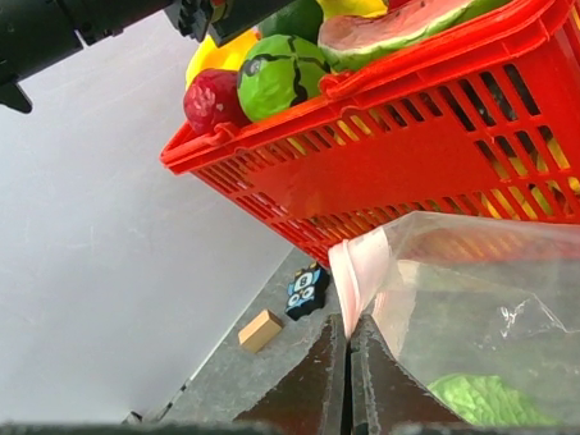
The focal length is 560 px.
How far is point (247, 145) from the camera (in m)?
0.466
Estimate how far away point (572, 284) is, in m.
0.406
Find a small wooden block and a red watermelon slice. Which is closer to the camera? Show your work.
Small wooden block: at (257, 332), depth ≈ 67.6 cm
Red watermelon slice: at (356, 40), depth ≈ 35.2 cm
Compare the depths: 35.2 < 67.6
Closer: red watermelon slice
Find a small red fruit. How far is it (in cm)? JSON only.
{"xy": [213, 108], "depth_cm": 48.7}
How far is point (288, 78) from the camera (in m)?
0.426
